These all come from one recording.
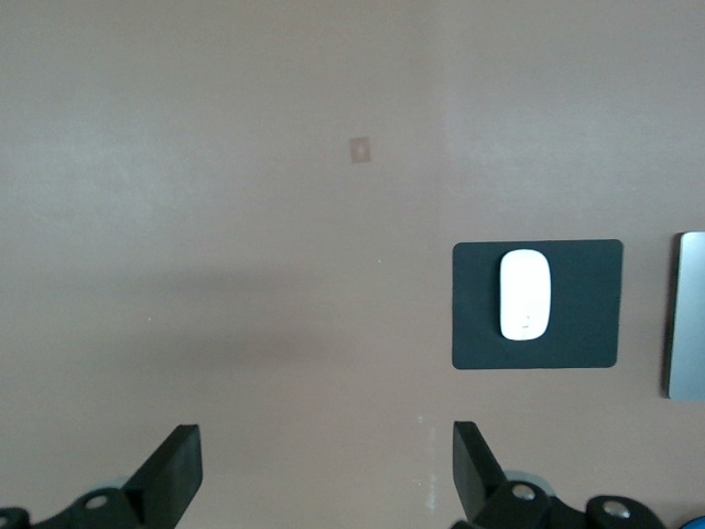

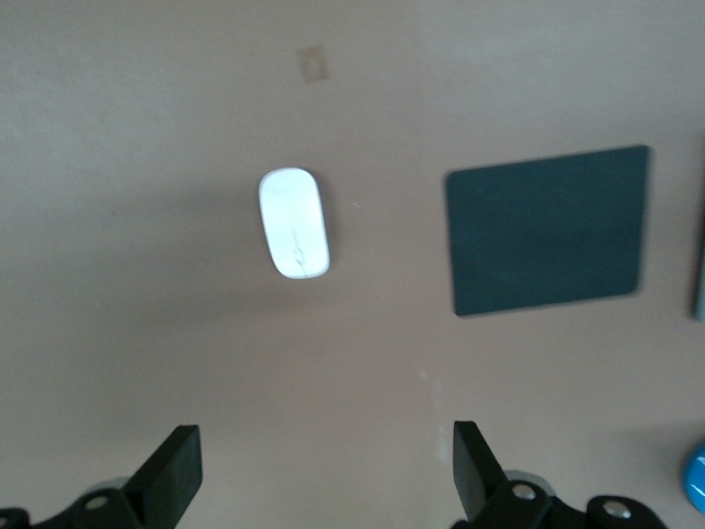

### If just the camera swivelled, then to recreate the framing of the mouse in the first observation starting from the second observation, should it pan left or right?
left

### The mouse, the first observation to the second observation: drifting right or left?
left

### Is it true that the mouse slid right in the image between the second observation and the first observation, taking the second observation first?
yes

